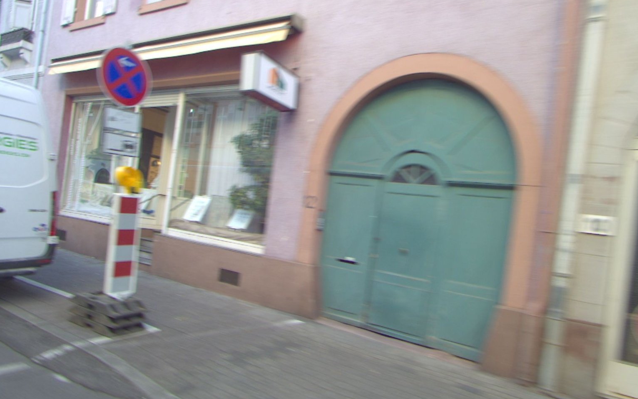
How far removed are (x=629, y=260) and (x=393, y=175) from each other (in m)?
2.76

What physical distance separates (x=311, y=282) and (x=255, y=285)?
103cm

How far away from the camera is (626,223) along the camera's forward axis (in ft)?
13.6

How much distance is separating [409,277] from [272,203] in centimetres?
230

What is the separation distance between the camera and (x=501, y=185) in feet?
15.6

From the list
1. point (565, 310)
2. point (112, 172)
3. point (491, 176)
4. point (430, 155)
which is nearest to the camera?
point (565, 310)

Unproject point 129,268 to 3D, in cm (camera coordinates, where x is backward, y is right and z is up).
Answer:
(-448, -205, -73)

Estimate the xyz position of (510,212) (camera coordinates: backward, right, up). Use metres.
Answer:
(-4.70, 2.20, -0.15)

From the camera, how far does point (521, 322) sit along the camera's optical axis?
4.29 m

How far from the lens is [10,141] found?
16.2 ft

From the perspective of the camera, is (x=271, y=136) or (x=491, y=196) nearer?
(x=491, y=196)

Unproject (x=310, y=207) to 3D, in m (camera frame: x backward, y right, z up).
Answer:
(-5.88, -0.12, -0.12)

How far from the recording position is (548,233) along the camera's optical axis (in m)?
4.18

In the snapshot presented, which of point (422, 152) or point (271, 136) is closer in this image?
point (422, 152)

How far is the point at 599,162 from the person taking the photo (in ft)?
13.6

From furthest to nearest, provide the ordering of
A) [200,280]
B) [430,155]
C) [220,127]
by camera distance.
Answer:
1. [220,127]
2. [200,280]
3. [430,155]

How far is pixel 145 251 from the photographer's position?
8.19m

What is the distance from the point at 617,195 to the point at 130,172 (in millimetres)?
8142

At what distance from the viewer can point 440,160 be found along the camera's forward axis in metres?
5.23

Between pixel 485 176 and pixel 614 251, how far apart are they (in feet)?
4.95

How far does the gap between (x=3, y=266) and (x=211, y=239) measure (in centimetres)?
298

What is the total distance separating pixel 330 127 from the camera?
5926 millimetres
